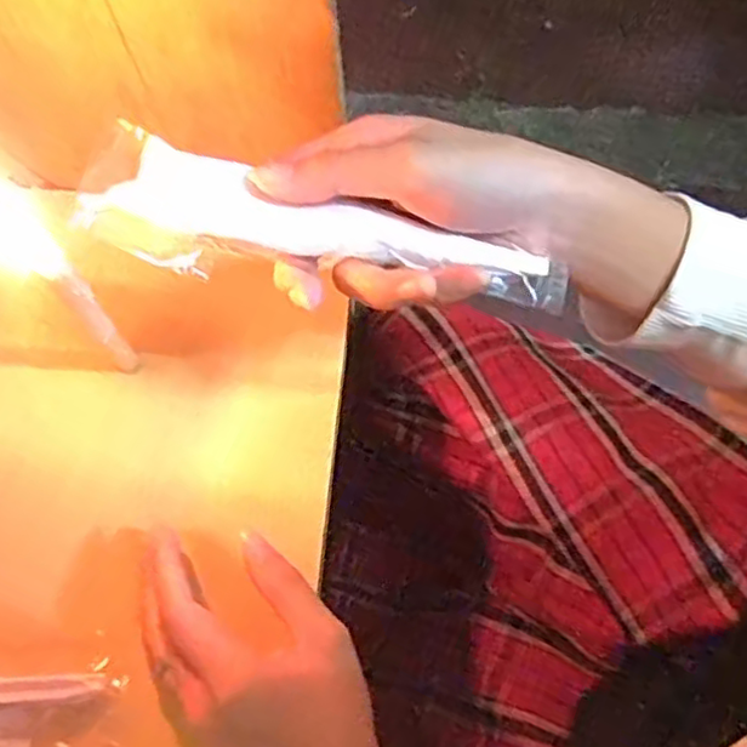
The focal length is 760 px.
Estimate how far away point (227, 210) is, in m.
0.29
